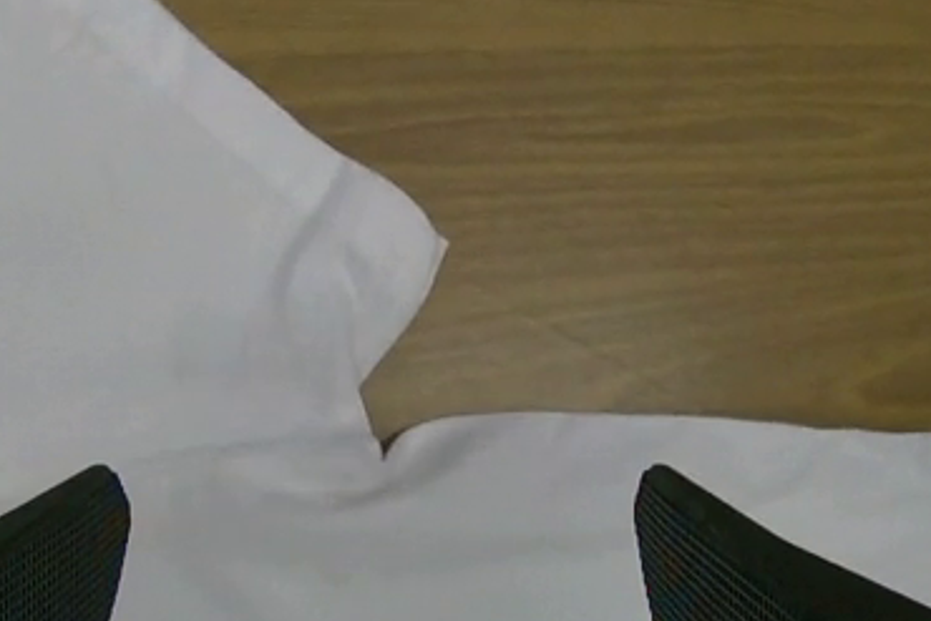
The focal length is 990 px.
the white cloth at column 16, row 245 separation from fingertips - 17.5cm
